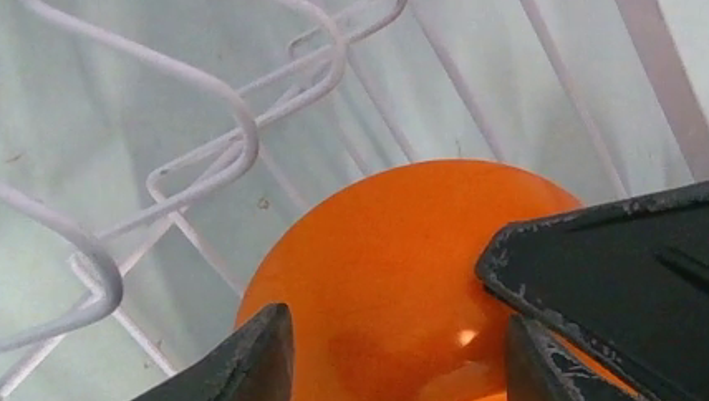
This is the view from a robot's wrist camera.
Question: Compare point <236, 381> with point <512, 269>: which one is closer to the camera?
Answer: Point <236, 381> is nearer the lens.

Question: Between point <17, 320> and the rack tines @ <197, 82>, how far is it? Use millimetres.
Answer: About 82 mm apart.

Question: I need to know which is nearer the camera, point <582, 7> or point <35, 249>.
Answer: Point <35, 249> is closer to the camera.

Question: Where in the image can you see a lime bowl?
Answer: I don't see any lime bowl in this image.

